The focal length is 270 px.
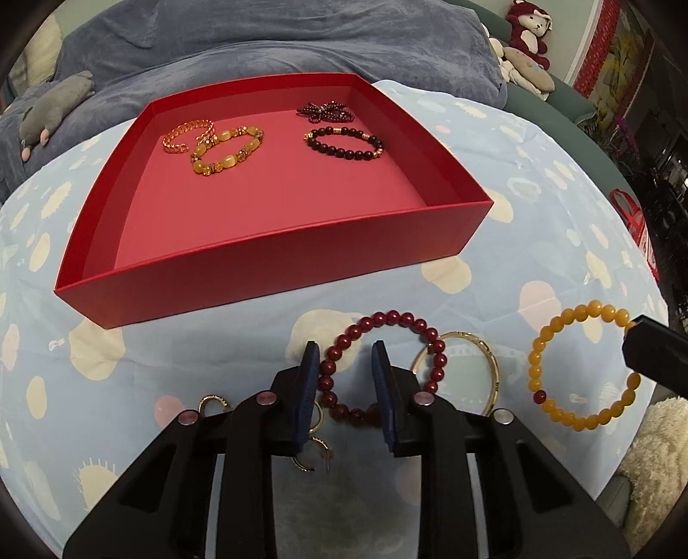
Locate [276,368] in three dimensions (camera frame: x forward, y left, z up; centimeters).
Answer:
(12.0, 3.3, -4.3)

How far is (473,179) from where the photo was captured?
13.7 centimetres

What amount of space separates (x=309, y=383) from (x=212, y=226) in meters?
0.12

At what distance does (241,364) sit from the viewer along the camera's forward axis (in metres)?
0.12

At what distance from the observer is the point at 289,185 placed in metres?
0.19

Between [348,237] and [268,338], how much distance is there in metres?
0.06

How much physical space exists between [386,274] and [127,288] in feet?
0.46

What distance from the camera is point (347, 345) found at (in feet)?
0.42

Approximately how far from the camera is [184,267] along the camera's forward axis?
0.10 meters

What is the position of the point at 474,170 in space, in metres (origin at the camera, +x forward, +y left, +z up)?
(0.237, -0.136, 0.115)

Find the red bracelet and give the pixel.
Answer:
(439,360)

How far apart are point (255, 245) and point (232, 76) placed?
777mm

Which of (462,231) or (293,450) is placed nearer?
(293,450)

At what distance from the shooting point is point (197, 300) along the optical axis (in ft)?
0.39

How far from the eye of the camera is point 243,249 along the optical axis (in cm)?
9.9

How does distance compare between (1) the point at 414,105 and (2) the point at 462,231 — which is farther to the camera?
(1) the point at 414,105

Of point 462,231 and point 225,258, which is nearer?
point 225,258

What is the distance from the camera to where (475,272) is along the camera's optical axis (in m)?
0.16
